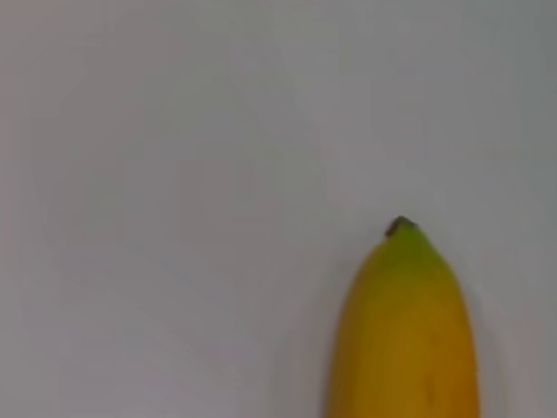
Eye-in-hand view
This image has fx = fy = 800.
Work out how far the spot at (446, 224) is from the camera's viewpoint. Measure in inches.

Looks like 10.3 inches.

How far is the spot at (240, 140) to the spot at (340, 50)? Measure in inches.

It's about 2.2 inches.

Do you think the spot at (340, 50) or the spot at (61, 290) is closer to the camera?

The spot at (61, 290) is nearer the lens.

